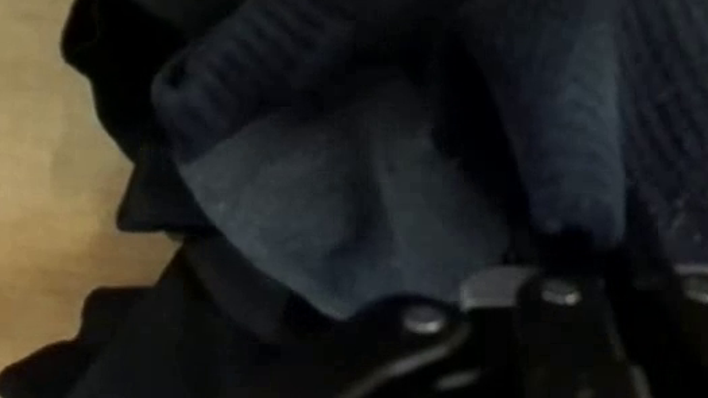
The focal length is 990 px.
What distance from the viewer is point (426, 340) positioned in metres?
0.118

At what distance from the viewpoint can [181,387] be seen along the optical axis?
235 millimetres

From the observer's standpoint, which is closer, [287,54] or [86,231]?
[287,54]

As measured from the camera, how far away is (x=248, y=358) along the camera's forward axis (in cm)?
23.0

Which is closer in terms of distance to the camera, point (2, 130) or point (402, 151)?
point (402, 151)

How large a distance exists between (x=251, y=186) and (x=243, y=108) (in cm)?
1.4

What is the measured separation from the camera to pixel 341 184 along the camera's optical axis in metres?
0.158

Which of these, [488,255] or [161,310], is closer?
[488,255]

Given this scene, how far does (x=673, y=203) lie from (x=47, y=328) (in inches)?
7.50

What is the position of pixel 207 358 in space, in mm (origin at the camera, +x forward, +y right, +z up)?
(232, -34, -37)

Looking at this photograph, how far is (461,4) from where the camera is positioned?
0.497ft

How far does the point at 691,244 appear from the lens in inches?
5.51

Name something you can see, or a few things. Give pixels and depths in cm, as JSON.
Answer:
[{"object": "topmost sock", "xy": [563, 66], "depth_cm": 13.9}]

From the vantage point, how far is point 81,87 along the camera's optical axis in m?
0.249

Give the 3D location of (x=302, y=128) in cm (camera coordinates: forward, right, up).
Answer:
(16.2, -0.8, 1.2)

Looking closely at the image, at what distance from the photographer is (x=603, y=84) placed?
14.0 centimetres

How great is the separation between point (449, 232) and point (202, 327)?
0.096 metres

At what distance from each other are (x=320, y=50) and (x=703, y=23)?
6.1 cm
